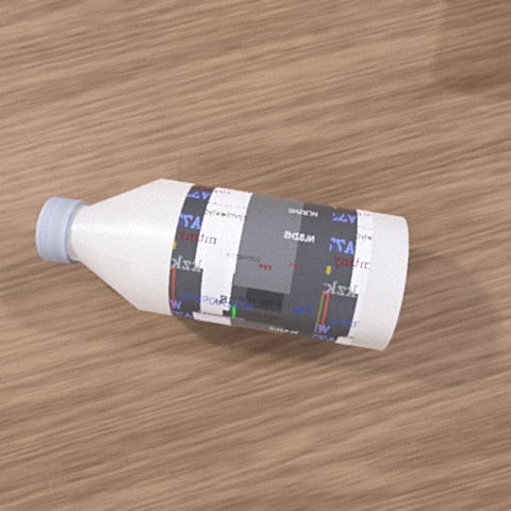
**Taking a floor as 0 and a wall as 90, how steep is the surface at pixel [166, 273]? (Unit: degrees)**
about 29 degrees

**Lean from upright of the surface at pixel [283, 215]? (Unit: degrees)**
about 55 degrees

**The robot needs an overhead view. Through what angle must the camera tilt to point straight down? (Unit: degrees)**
about 10 degrees

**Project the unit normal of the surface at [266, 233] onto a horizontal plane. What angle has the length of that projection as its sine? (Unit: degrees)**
about 15 degrees

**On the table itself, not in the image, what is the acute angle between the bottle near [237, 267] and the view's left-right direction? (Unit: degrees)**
about 10 degrees

